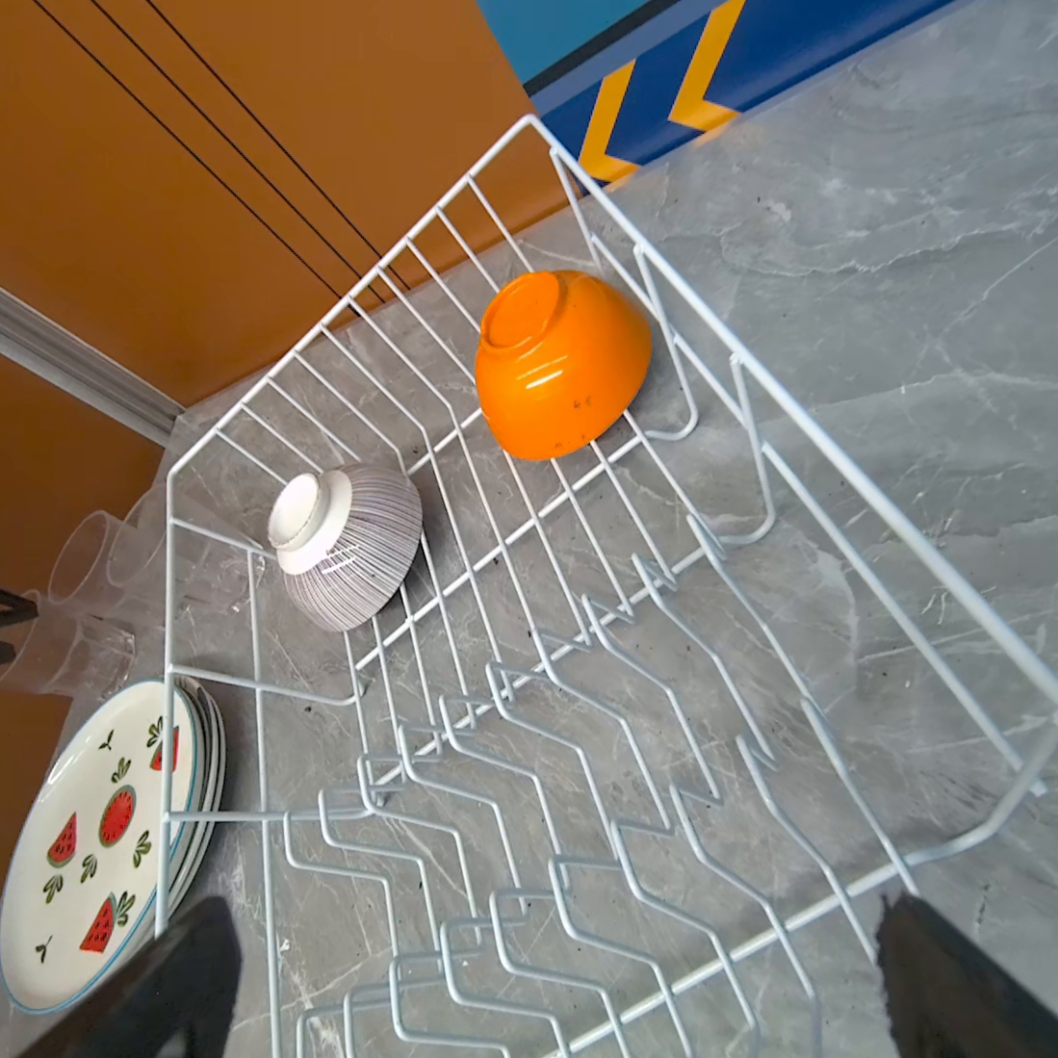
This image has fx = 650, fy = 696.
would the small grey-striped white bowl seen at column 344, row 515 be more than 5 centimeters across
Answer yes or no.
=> Yes.
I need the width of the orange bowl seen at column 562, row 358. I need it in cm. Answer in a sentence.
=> Measured across, the orange bowl seen at column 562, row 358 comes to 10.1 centimeters.
